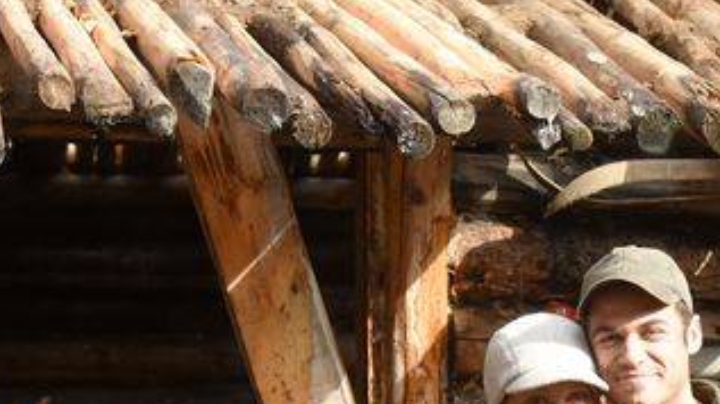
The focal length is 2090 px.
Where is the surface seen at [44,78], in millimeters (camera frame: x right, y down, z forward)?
(-793, -310, 5406)

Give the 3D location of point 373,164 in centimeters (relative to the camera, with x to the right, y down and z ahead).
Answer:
(4, -11, 638)

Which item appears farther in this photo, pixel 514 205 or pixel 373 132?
pixel 514 205

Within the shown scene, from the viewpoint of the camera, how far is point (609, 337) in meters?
4.26

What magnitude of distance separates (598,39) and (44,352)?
13.3ft

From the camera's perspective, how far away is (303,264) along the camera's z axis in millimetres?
6123

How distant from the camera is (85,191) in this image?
994 centimetres

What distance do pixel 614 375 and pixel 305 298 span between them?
198cm

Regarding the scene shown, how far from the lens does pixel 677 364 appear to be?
4296 millimetres

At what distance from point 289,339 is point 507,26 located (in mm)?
1356

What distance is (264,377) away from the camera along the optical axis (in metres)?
6.07

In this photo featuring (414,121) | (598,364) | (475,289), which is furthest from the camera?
(475,289)

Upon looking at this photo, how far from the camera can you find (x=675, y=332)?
4.29m

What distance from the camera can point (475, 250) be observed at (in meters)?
6.44

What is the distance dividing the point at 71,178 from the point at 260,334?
399 cm

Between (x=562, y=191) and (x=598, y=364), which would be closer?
(x=598, y=364)

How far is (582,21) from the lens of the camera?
7065mm

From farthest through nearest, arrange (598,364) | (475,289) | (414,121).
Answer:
(475,289) → (414,121) → (598,364)

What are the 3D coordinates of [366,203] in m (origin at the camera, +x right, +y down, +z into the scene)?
(0.02, 0.00, 6.39)

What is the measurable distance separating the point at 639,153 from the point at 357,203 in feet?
3.26

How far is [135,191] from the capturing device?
32.9 ft

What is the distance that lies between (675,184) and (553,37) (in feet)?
2.04
